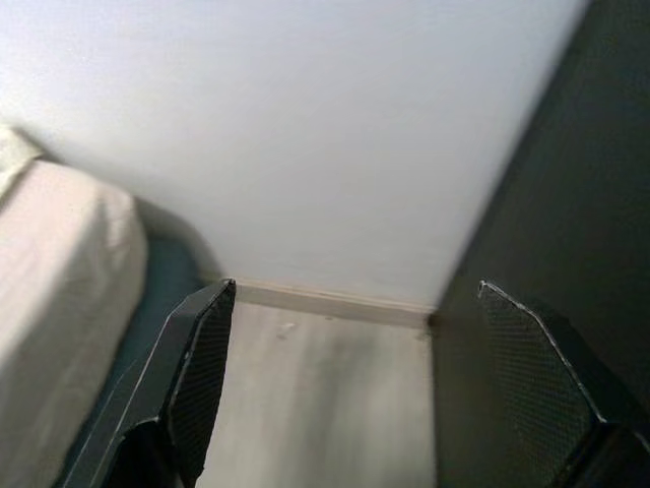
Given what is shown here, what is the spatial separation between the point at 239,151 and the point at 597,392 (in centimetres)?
53.5

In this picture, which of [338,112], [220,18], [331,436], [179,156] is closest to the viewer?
[220,18]

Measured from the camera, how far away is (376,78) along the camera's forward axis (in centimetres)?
44.1

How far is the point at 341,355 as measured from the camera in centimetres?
83.1

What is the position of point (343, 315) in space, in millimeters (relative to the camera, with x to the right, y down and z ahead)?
(37, 152, 862)

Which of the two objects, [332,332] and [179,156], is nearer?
[179,156]

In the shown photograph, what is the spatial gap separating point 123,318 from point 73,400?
0.403 feet

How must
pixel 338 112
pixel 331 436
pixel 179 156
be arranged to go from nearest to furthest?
pixel 338 112 → pixel 179 156 → pixel 331 436

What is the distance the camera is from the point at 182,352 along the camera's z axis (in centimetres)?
7.5

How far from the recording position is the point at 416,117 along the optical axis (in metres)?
0.471

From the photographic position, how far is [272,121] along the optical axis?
510 mm

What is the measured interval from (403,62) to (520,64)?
0.368 feet

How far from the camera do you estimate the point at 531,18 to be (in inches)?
14.57

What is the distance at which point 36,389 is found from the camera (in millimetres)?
460

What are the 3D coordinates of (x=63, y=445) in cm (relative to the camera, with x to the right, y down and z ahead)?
(-31.8, 24.6, 50.5)

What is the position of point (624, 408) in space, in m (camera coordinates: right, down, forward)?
(0.047, 0.026, 0.066)

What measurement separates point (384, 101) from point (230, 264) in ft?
1.534

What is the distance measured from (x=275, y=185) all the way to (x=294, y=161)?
0.058 m

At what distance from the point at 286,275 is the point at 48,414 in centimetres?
42.3

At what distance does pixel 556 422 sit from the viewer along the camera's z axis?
7.5 cm

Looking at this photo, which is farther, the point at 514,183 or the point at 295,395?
the point at 295,395

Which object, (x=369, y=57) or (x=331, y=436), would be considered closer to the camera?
(x=369, y=57)

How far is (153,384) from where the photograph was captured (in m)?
0.069
